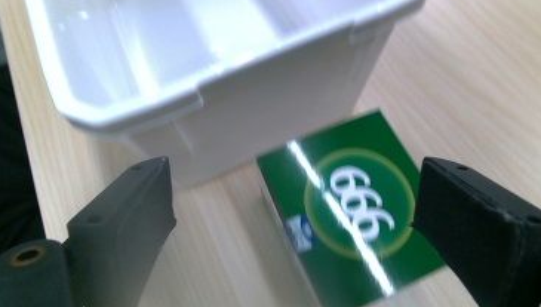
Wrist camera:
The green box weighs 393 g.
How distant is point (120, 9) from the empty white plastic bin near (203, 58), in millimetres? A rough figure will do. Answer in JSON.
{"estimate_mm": 102}
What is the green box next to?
The white plastic bin
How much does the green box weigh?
The green box weighs 393 g.
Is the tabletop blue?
No, the tabletop is a light wood colour.
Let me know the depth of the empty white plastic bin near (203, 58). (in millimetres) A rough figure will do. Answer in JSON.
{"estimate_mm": 287}
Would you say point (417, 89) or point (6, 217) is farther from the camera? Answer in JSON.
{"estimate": "point (6, 217)"}
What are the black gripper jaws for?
They are used for grasping and holding objects.
